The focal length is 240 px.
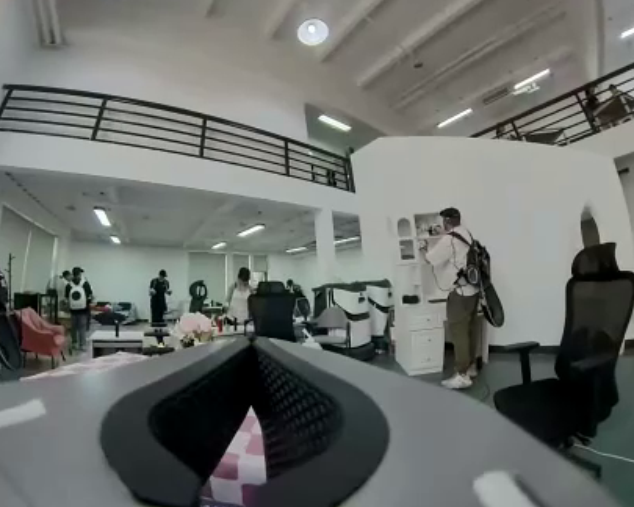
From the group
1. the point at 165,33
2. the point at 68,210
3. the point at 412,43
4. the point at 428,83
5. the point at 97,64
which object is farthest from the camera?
the point at 428,83

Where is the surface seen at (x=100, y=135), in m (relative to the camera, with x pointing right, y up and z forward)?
(-2.716, 1.513, 1.980)

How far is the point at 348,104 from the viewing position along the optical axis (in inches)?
198.07

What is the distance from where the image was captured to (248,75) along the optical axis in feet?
11.635

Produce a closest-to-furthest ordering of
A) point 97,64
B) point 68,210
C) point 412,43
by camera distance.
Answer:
point 97,64 < point 68,210 < point 412,43

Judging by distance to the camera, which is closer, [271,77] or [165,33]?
[165,33]

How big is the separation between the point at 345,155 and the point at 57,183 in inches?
223.43

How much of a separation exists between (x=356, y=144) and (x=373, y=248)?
3010 millimetres

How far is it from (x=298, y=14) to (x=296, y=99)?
1.788 metres

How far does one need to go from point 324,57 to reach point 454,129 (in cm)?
383.8

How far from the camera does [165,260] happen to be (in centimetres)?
568.3

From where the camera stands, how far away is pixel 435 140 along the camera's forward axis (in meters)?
3.374

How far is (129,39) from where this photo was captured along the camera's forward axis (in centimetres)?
209.9

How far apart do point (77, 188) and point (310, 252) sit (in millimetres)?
5376

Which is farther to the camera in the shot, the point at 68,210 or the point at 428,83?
the point at 428,83

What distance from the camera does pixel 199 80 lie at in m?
2.939

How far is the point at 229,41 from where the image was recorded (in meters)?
3.257

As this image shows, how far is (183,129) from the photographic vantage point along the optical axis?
2750mm

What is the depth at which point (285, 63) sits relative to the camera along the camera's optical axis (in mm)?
4063

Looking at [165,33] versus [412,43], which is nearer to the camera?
[165,33]

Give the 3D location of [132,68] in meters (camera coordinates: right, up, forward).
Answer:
(-2.667, 2.848, 2.207)

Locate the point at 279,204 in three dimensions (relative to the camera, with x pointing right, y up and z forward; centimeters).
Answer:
(-57.8, 77.8, 363.5)

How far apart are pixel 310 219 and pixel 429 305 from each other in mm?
2772
